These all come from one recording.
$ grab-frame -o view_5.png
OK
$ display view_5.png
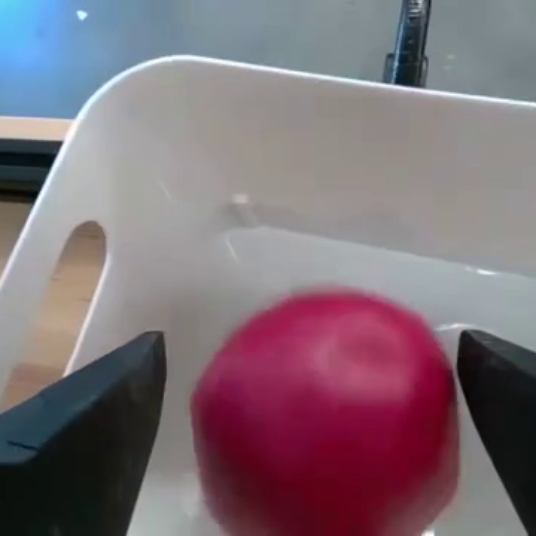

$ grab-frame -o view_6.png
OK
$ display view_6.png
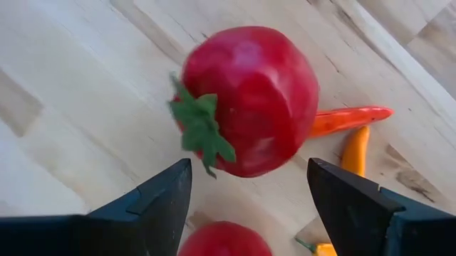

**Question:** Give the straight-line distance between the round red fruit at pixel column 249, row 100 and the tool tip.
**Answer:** 4.0 cm

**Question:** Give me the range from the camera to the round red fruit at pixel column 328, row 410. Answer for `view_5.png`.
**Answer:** 9.5 cm

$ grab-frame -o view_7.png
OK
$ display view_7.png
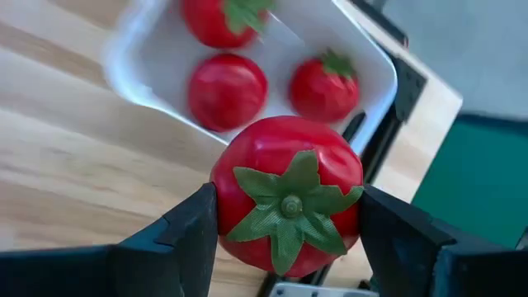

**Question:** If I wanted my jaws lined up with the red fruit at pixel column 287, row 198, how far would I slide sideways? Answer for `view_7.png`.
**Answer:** left 0.4 cm

